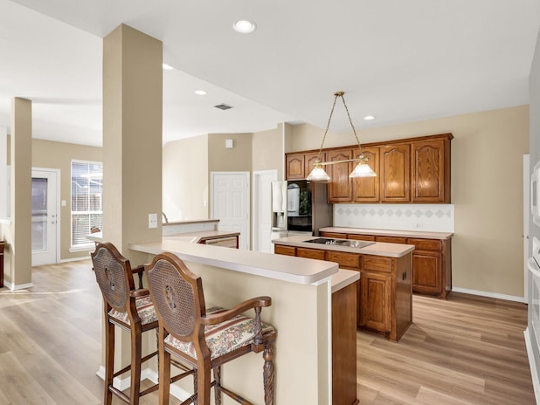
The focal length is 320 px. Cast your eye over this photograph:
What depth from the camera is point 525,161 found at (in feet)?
13.6

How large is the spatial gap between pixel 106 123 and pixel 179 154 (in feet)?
17.8

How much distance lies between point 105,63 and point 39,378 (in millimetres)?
2487

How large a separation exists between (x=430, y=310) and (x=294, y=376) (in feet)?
9.72

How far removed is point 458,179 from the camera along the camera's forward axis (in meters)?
4.69

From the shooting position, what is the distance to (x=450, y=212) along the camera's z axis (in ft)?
15.7

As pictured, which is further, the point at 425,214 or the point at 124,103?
the point at 425,214

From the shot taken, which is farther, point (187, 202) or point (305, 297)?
point (187, 202)

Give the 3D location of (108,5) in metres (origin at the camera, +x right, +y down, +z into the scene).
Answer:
(-1.08, -1.32, 2.11)

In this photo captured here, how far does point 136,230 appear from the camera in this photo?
2.41 metres

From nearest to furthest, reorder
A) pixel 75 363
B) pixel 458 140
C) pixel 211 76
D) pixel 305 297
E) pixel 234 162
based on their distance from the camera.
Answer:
pixel 305 297 → pixel 75 363 → pixel 211 76 → pixel 458 140 → pixel 234 162

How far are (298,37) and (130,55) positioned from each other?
131cm

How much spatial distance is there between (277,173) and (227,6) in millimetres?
4510

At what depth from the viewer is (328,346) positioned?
1632 mm

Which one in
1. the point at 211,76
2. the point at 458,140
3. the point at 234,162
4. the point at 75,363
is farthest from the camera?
the point at 234,162

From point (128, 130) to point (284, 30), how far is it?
1412 millimetres

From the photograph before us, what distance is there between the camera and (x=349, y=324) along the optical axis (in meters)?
2.00

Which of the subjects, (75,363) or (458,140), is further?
(458,140)

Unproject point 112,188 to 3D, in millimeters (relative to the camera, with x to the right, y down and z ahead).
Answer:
(-1193, -109, 2388)

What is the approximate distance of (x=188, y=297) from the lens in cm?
137

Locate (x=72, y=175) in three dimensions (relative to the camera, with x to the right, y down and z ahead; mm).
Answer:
(-4555, -614, 7270)

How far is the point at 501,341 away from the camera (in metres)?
3.03

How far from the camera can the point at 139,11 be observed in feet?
7.15
